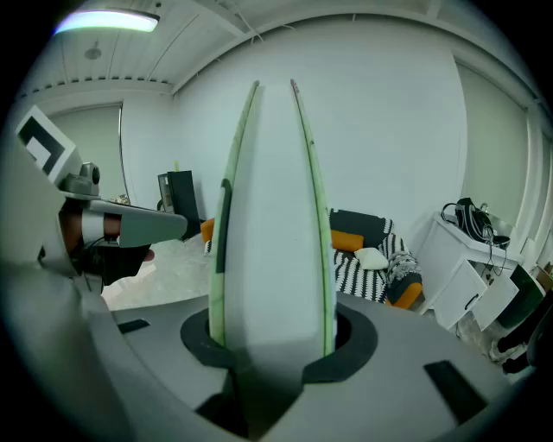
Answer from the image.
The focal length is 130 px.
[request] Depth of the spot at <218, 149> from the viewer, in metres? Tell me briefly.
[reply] The depth is 1.53 m.
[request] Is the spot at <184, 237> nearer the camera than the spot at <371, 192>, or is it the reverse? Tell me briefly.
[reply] The nearer one is the spot at <371, 192>.
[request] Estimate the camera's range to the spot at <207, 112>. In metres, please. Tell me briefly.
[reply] I'd estimate 1.39 m.
